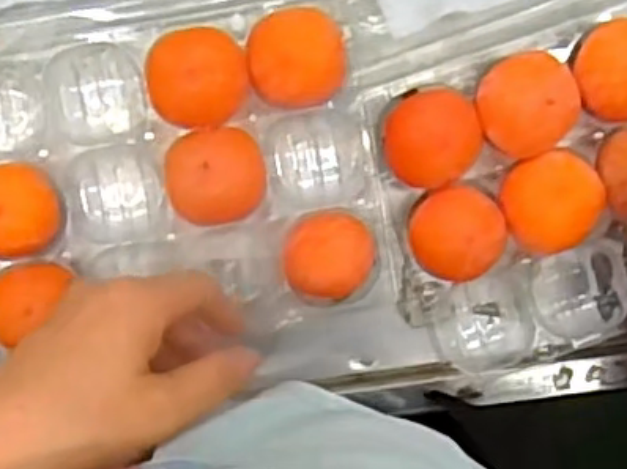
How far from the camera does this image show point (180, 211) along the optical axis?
1.609ft

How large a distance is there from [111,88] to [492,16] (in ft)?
0.69

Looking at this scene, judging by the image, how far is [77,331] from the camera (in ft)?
1.12

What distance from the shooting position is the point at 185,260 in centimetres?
52.1

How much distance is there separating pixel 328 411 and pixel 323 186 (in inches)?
6.02

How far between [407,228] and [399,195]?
0.061ft

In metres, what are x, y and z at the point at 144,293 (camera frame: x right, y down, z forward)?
(-0.067, 0.024, 0.368)

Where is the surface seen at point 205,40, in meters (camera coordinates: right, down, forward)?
(-0.055, -0.100, 0.483)

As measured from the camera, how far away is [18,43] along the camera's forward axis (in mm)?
504

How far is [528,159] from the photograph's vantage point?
48.4 cm

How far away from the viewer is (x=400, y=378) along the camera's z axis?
512 mm

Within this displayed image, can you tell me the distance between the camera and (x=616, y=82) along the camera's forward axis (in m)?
0.47

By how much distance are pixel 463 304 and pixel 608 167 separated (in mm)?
109

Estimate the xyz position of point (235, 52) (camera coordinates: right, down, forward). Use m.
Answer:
(-0.040, -0.094, 0.484)

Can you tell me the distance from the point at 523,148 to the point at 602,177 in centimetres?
4.8

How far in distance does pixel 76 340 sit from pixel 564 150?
0.28 metres

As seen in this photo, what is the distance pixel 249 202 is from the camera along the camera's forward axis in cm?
48.7

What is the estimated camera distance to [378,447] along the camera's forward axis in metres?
0.37
